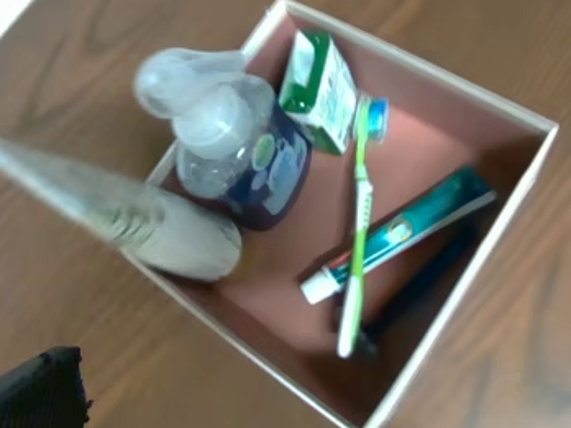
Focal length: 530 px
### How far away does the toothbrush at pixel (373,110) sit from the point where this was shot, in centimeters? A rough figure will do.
The camera is 39 cm from the toothbrush at pixel (373,110).

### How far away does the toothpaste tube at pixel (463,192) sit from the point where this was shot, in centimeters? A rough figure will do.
The camera is 37 cm from the toothpaste tube at pixel (463,192).

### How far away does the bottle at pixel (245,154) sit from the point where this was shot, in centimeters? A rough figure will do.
The camera is 31 cm from the bottle at pixel (245,154).

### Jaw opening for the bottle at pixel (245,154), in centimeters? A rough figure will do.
7 cm or so.

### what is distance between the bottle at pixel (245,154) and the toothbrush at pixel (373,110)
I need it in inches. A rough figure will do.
Around 5 in, point to point.

